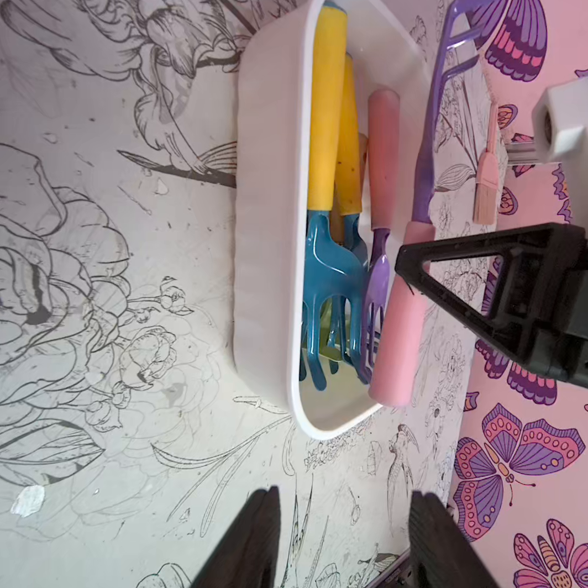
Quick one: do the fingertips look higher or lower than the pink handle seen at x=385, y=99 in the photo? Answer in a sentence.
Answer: In the photo, the fingertips appear lower than the pink handle seen at x=385, y=99.
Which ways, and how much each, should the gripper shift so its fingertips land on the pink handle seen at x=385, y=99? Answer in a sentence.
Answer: That's 3.0 cm to the right, 8.9 cm up and 26.1 cm forward.
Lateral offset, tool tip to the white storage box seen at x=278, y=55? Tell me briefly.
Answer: Around 3.4 cm to the left.
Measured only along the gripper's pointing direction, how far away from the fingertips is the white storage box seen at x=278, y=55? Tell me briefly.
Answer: 15.5 cm forward.
